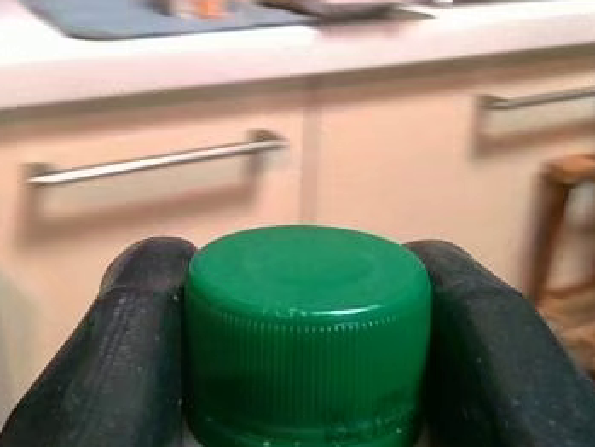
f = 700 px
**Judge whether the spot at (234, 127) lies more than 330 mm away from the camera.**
Yes

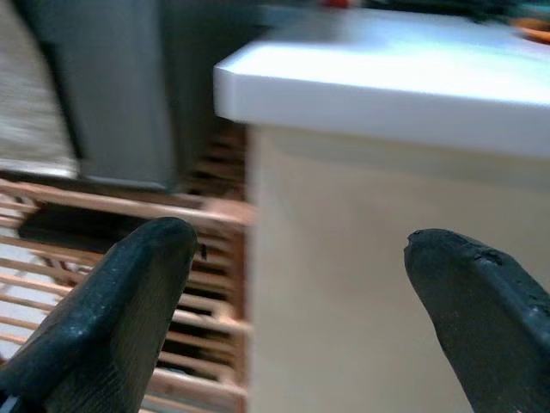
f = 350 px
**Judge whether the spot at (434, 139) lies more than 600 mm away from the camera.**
No

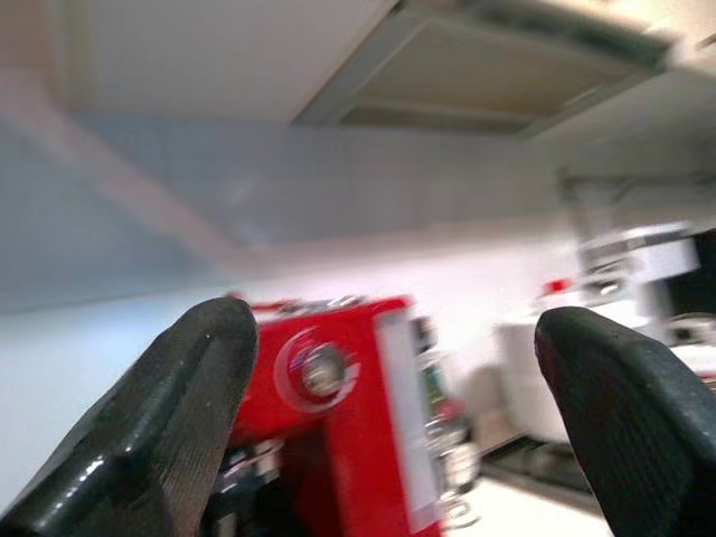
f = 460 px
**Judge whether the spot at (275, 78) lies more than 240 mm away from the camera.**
Yes

